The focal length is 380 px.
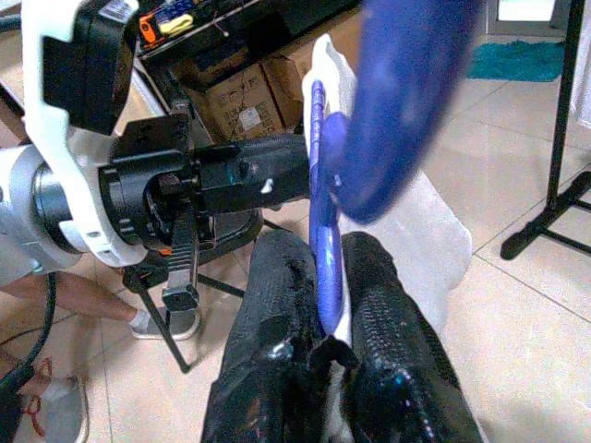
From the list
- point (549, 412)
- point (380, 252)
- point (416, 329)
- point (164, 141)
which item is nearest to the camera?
point (416, 329)

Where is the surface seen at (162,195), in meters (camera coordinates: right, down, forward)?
(-0.059, -0.009, 0.167)

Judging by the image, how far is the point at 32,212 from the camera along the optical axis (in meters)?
0.155

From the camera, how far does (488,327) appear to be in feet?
2.799

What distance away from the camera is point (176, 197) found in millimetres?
169

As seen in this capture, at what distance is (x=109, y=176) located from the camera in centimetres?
15.3

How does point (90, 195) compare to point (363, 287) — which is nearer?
point (363, 287)

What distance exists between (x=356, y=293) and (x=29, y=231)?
0.490 ft

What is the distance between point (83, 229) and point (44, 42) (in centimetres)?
7.1

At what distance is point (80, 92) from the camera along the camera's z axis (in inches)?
5.00

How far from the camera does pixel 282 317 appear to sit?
2.47 inches

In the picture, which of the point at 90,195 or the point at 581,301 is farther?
the point at 581,301

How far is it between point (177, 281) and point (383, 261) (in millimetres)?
93

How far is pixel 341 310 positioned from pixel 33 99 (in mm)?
124

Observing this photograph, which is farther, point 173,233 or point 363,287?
point 173,233

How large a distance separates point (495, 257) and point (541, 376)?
301mm

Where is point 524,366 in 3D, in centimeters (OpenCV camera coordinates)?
(48.6, 32.1, 77.7)

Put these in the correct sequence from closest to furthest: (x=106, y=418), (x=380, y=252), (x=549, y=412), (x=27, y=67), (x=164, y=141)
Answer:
(x=380, y=252)
(x=27, y=67)
(x=164, y=141)
(x=549, y=412)
(x=106, y=418)

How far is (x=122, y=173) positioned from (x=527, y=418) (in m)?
0.882

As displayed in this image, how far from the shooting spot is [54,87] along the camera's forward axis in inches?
4.81

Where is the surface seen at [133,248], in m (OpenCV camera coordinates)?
(-0.075, 0.016, 0.172)

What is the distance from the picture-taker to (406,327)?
6.1 cm

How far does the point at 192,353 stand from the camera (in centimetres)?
116.0
